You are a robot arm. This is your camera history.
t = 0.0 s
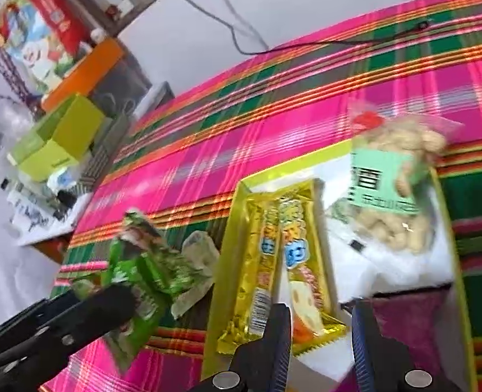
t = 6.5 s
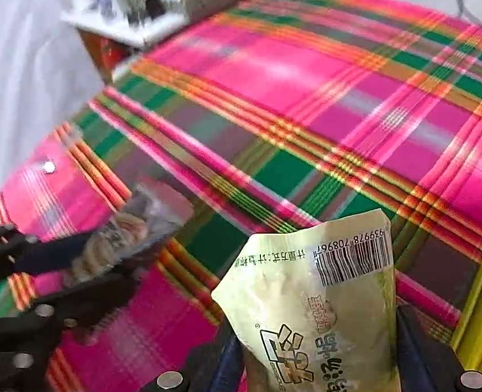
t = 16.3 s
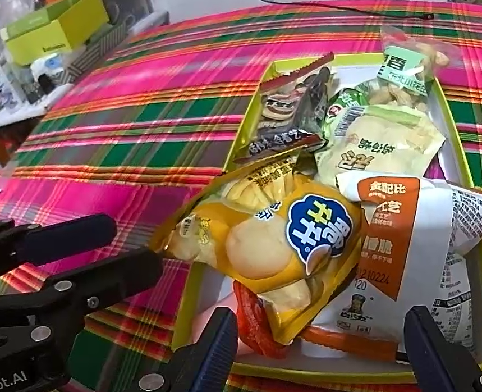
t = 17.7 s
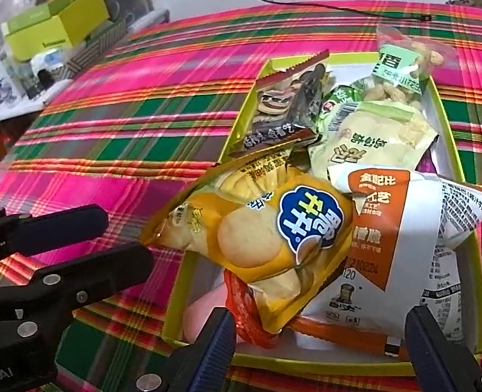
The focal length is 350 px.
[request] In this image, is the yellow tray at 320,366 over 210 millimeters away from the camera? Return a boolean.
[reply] false
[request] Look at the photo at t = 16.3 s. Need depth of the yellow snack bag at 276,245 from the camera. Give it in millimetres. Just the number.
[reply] 150
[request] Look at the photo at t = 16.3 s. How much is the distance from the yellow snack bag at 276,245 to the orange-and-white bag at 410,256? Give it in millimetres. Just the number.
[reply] 58
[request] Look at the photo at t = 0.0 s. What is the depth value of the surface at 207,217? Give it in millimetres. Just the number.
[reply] 355
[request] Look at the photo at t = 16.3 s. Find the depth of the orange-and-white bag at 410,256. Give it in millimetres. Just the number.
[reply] 120
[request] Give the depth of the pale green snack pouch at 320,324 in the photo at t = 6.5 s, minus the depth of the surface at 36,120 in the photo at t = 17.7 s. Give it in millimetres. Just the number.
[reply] -468
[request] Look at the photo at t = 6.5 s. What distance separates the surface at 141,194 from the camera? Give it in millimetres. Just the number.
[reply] 198
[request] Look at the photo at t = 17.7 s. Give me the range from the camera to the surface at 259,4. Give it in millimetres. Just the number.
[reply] 827
